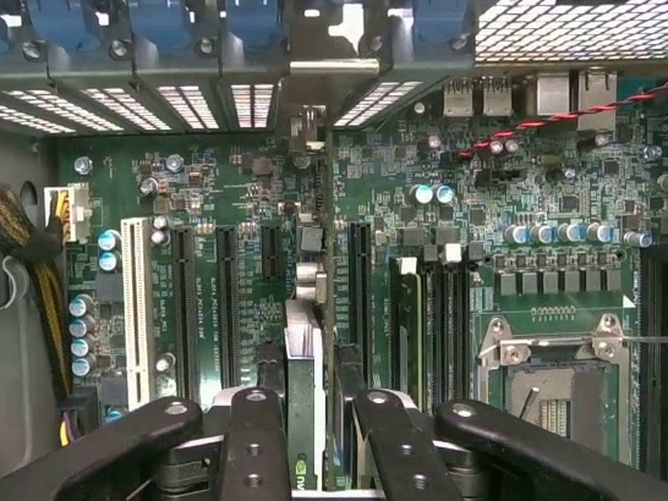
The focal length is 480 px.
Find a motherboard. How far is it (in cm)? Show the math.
Location: (470, 249)
Edge pixels: (70, 310), (642, 272)
Size in pixels = √((642 - 70)² + (310 - 272)²) = 573 px
Actual size ≈ 27.2 cm
Depth = focal length × actual size / size in pixels = 480 × 27.2 / 573 = 22.8 cm
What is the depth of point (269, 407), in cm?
10.3
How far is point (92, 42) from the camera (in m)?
0.108
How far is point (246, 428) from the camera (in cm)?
9.2
